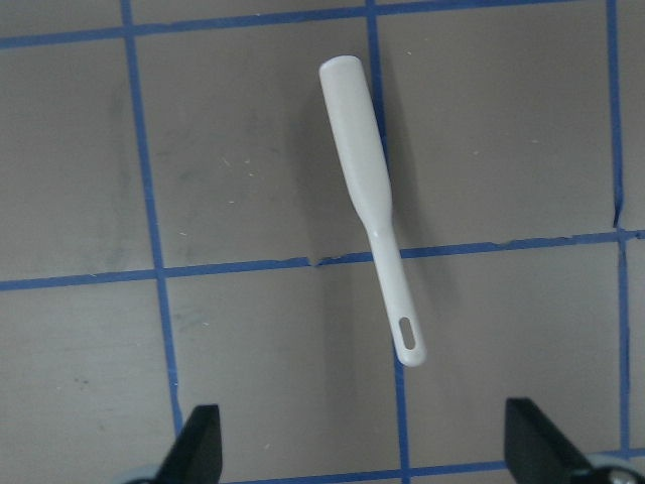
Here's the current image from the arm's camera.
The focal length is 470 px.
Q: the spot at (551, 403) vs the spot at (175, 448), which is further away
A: the spot at (551, 403)
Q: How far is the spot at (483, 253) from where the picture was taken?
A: 47.8 cm
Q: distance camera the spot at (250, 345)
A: 48.9 cm
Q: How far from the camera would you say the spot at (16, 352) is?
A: 48.9 cm
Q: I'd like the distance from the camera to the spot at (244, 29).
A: 45.1 cm
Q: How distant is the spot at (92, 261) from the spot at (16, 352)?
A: 12.9 cm
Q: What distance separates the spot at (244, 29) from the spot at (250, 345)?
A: 31.5 cm
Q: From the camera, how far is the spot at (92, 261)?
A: 47.8 cm
